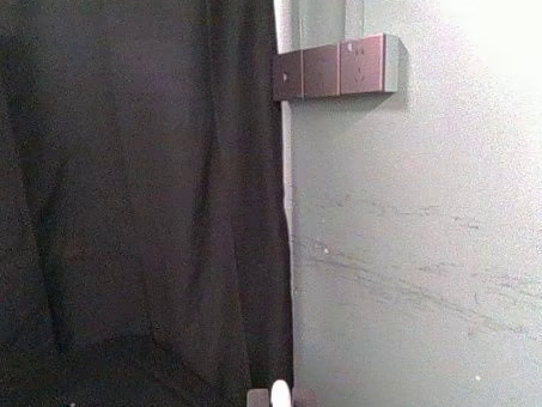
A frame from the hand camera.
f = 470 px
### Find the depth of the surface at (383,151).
80.9 centimetres

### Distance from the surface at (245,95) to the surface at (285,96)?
8.0 centimetres

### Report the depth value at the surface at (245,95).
93.7 centimetres

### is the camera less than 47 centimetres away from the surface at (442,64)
no

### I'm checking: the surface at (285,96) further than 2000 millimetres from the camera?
no

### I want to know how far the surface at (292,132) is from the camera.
97.0 centimetres

